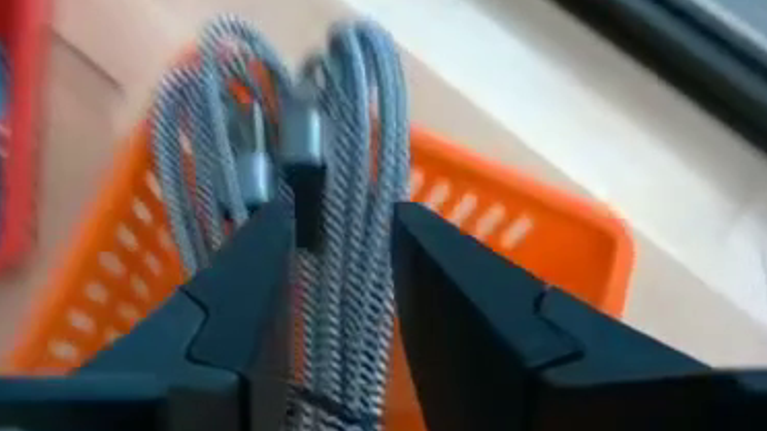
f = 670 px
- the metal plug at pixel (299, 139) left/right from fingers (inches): 0.3 to the left
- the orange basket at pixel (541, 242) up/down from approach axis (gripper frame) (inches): 1.0 down
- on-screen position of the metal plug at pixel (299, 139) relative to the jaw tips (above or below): above
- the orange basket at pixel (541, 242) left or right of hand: right
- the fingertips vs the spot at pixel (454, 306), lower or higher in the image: higher
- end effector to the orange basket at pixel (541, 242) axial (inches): 1.6
